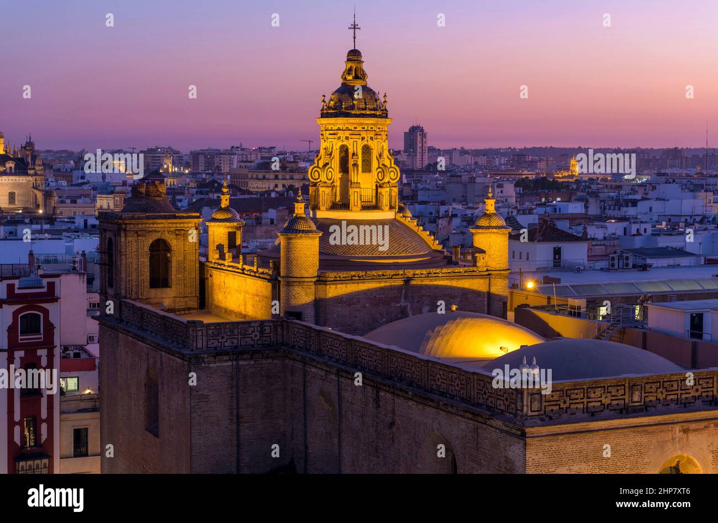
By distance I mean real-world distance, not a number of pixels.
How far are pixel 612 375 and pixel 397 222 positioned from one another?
12069mm

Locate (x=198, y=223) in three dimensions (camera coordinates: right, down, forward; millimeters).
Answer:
(-4656, -1086, 35906)

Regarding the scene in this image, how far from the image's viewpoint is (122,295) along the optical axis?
34938mm

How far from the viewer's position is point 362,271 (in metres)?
31.0

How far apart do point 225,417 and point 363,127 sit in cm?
916

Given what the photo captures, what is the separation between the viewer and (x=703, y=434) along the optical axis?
2127 centimetres

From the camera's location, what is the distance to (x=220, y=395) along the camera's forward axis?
2891 centimetres

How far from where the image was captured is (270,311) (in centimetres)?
3112

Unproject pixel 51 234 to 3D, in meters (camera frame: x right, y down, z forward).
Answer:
(-19.53, -1.72, 78.75)

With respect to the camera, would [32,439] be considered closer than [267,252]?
No

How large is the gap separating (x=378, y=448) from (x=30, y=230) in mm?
56253

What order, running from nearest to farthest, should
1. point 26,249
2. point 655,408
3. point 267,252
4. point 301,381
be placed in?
point 655,408, point 301,381, point 267,252, point 26,249

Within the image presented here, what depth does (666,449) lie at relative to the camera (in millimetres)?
21016

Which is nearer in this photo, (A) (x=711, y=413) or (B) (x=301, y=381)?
(A) (x=711, y=413)

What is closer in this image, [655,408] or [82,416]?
[655,408]

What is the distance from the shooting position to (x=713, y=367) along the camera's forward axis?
22.8 m

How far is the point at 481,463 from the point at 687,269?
39288 millimetres

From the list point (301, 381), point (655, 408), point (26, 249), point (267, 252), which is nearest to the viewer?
point (655, 408)

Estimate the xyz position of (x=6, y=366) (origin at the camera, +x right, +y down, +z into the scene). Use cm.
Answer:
(-1299, 389, 4581)

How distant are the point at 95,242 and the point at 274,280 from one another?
4247cm

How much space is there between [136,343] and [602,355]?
14.3m

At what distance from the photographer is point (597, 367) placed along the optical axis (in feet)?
74.8

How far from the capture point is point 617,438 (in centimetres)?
2058
